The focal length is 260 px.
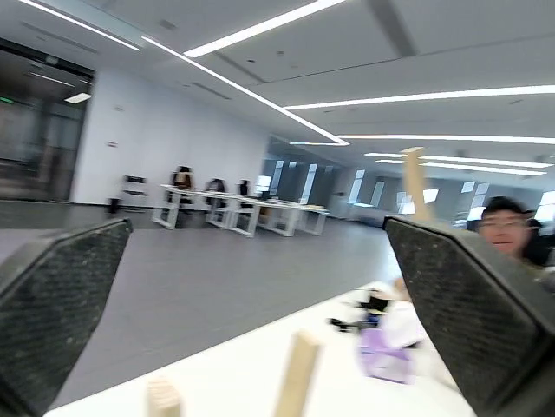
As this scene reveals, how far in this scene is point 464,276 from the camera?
5.9 centimetres

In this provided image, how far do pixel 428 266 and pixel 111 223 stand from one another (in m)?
0.096

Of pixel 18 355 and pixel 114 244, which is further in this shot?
pixel 114 244

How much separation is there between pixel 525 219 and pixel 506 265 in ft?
3.951

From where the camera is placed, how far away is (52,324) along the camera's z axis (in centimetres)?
6.0

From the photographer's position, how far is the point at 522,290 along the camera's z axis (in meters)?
0.050

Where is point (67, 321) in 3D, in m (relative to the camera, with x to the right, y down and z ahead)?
(-0.052, 0.025, 0.065)

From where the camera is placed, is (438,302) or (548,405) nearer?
(548,405)

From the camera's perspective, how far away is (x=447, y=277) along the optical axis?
0.211 feet

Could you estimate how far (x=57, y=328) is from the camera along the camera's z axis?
0.062 metres

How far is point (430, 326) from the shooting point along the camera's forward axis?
72 millimetres

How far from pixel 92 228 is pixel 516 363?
10.5cm

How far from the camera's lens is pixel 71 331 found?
2.66 inches

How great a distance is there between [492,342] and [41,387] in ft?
0.320

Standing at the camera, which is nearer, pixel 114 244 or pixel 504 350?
pixel 504 350

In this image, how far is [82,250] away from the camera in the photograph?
7.1 centimetres

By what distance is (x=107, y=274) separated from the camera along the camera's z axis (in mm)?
83

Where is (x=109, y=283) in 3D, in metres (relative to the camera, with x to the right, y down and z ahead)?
(-0.054, 0.021, 0.085)

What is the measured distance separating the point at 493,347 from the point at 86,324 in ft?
0.326

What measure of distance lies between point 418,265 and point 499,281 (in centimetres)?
2.4

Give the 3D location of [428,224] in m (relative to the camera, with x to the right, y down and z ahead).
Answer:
(0.043, 0.001, 0.075)
